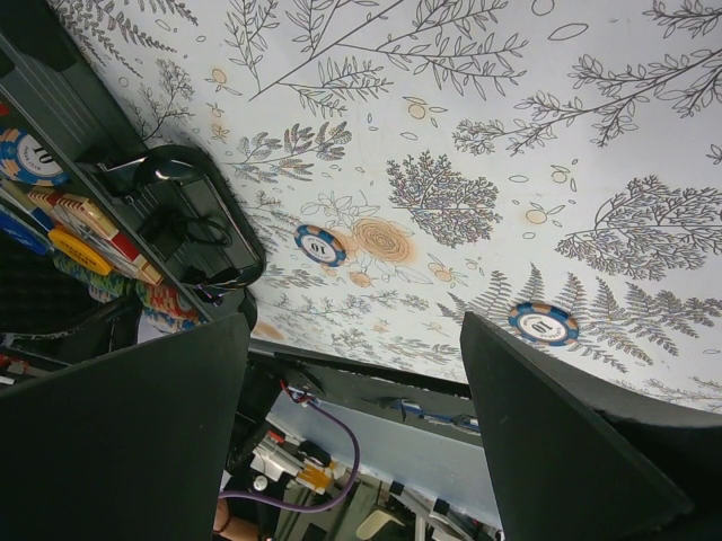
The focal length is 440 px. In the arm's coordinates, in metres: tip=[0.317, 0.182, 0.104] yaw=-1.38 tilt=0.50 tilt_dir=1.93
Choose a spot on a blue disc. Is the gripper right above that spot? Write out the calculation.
Blue disc: pixel (537, 321)
Where the gripper would land: (451, 157)
Gap right in the image ≈ 0.072 m
Gap up in the image ≈ -0.098 m
Image right, in the arm's axes = (cos(yaw), sin(yaw)) = (cos(-1.38), sin(-1.38)) = (0.190, -0.982)
Image up, in the arm's axes = (-sin(yaw), cos(yaw)) = (0.982, 0.190)
Move = gap right × image right + gap up × image up = 0.072 × (0.190, -0.982) + (-0.098) × (0.982, 0.190) = (-0.083, -0.089) m
Target = tip + move = (0.317, 0.182) + (-0.083, -0.089) = (0.234, 0.093) m
Distance to move = √((-0.083)² + (-0.089)²) = 0.122 m
Lined up (within 0.02 m)? 0.122 ≥ 0.02, so no
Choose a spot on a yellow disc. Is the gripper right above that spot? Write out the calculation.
Yellow disc: pixel (65, 242)
Where the gripper would land: (451, 157)
Gap right in the image ≈ -0.247 m
Gap up in the image ≈ -0.117 m
Image right, in the arm's axes = (cos(yaw), sin(yaw)) = (cos(-1.38), sin(-1.38)) = (0.190, -0.982)
Image up, in the arm's axes = (-sin(yaw), cos(yaw)) = (0.982, 0.190)
Move = gap right × image right + gap up × image up = -0.247 × (0.190, -0.982) + (-0.117) × (0.982, 0.190) = (-0.162, 0.220) m
Target = tip + move = (0.317, 0.182) + (-0.162, 0.220) = (0.155, 0.402) m
Distance to move = √((-0.162)² + 0.220²) = 0.273 m
Lined up (within 0.02 m)? 0.273 ≥ 0.02, so no
